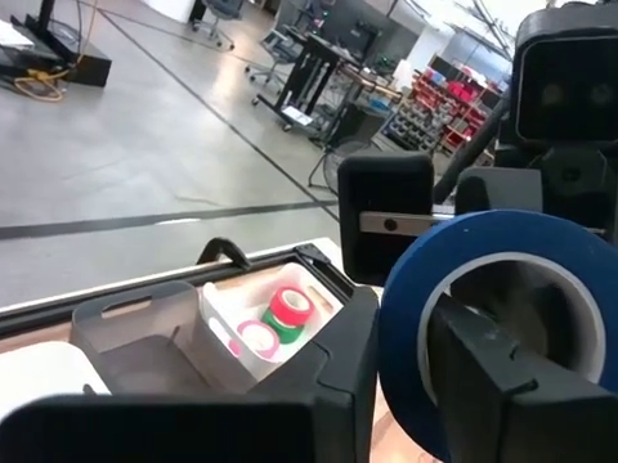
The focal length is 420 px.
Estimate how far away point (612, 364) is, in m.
0.097
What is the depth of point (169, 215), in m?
2.408
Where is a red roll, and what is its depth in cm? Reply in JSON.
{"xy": [290, 304], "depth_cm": 64.0}
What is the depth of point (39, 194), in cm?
198.9
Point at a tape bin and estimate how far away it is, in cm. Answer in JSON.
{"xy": [147, 341], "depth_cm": 50.7}
